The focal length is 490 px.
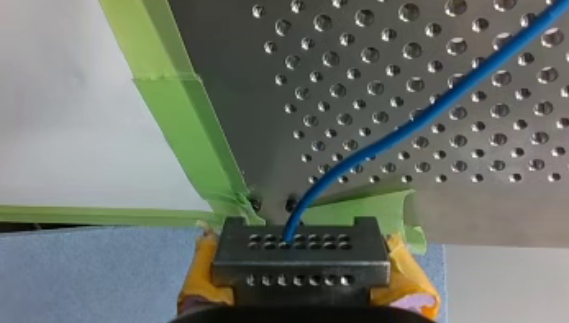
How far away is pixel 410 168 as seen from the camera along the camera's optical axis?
0.994 ft

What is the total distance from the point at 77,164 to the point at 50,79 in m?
0.085

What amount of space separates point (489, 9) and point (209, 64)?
14.6cm

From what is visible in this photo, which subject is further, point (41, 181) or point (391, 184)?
point (41, 181)

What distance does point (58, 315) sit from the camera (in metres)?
0.514

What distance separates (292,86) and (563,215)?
0.185m

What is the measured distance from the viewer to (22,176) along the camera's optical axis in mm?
417

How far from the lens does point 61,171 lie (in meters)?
0.398

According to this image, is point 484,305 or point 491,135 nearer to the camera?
point 491,135

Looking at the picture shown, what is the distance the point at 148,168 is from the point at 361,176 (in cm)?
15.8

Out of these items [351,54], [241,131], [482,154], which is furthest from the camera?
[241,131]

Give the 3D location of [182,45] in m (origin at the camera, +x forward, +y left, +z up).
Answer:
(0.276, 0.056, 0.064)

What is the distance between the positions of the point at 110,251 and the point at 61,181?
8.9 centimetres

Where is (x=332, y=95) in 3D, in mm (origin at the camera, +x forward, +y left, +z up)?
(276, -26, 36)

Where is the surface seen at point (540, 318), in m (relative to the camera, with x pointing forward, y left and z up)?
(0.598, -0.315, -0.194)

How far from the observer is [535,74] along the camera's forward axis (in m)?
0.239

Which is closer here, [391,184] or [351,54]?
[351,54]

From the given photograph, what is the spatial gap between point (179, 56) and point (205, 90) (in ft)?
0.083

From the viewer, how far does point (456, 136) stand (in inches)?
11.05

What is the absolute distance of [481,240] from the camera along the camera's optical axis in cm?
33.8

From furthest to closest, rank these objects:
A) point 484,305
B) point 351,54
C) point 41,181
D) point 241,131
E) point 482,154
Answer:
point 484,305 > point 41,181 > point 241,131 > point 482,154 > point 351,54

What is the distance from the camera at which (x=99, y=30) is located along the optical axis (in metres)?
0.283

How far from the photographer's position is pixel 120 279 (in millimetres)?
479
